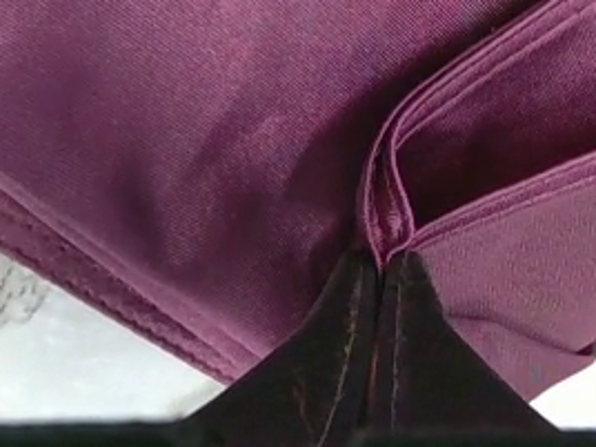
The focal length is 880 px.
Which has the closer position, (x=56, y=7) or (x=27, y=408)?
(x=56, y=7)

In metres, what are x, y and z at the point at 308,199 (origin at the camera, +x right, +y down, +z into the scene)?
(0.002, -0.005, 0.164)

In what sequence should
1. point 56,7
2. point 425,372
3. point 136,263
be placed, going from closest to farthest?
point 425,372 → point 56,7 → point 136,263

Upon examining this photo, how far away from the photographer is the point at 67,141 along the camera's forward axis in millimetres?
147

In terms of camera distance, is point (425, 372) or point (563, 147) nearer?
point (425, 372)

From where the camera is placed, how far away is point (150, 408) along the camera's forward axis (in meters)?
0.180

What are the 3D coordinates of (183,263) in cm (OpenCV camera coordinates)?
(-2.0, 0.7, 16.3)

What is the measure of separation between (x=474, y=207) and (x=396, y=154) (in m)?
0.017

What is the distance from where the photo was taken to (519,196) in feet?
0.521

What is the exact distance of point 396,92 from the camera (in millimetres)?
157

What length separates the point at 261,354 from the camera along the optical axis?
0.175m

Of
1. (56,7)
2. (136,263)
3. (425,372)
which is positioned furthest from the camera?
(136,263)

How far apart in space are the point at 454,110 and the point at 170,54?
5.1 centimetres

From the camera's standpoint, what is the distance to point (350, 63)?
0.501ft

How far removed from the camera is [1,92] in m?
0.140

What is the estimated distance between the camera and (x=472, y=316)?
175mm

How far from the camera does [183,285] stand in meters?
0.164

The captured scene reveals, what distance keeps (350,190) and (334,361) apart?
0.070 metres

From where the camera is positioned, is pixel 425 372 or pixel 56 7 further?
pixel 56 7

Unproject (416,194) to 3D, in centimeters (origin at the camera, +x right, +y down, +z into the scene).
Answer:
(2.2, -0.5, 16.3)

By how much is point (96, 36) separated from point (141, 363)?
0.065 meters

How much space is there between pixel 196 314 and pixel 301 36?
0.055m

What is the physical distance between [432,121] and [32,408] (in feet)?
0.300
